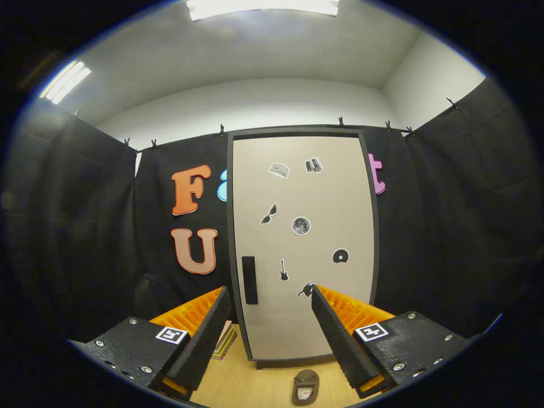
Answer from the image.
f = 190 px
<question>Give the depth of the spot at [248, 135] relative to the camera.</question>
<answer>approximately 0.435 meters</answer>
<question>Give the depth of the spot at [157, 216] relative to the camera.</question>
<answer>approximately 0.959 meters</answer>
<question>Give the depth of the spot at [290, 259] relative to the camera.</question>
<answer>approximately 0.389 meters</answer>
<question>Give the depth of the spot at [275, 251] relative to the camera.</question>
<answer>approximately 0.392 meters</answer>
<question>Give the depth of the spot at [334, 151] relative to the camera.</question>
<answer>approximately 0.429 meters</answer>
<question>Give the depth of the spot at [429, 227] relative to the camera.</question>
<answer>approximately 0.798 meters</answer>
<question>How far does the spot at [299, 212] lie from the point of view of this shot?</question>
<answer>approximately 0.406 meters</answer>
